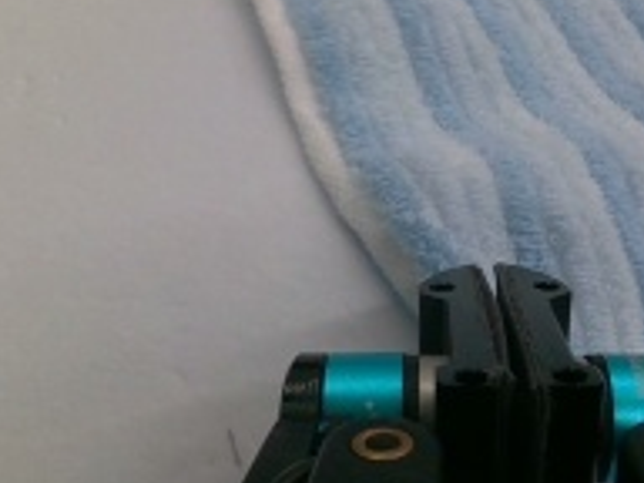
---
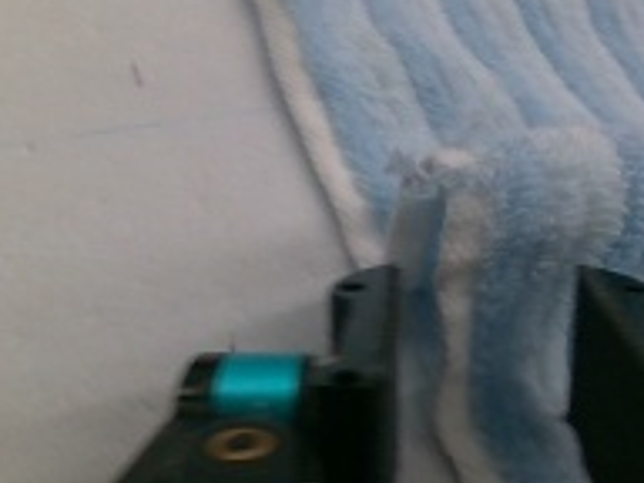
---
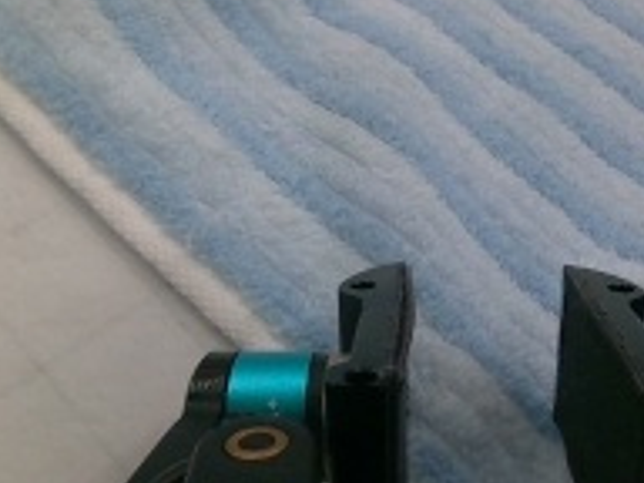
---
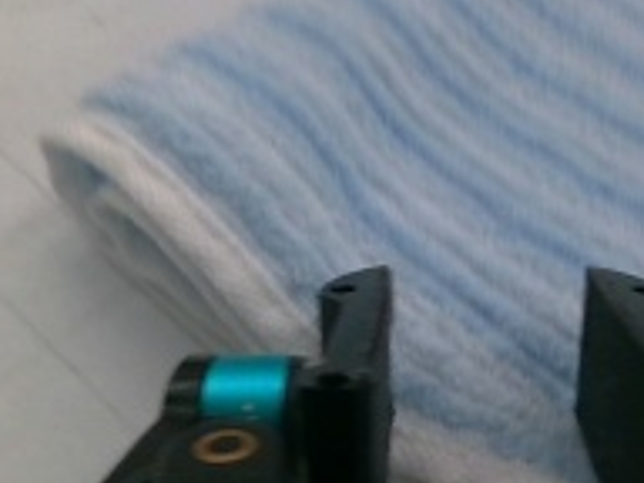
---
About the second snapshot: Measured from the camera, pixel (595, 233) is 4 inches away.
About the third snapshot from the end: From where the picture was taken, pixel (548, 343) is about 4 inches away.
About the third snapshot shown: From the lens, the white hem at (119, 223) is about 5 inches away.
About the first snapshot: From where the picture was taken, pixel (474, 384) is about 3 inches away.
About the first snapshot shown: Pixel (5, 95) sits 5 inches from the camera.
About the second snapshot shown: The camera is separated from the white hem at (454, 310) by 4 inches.
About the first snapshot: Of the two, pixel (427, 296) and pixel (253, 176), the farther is pixel (253, 176).
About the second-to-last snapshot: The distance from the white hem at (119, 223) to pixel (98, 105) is 1 inch.
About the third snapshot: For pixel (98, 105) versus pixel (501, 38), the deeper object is pixel (501, 38).
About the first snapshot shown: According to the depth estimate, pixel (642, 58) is 6 inches from the camera.
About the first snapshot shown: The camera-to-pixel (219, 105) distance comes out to 5 inches.
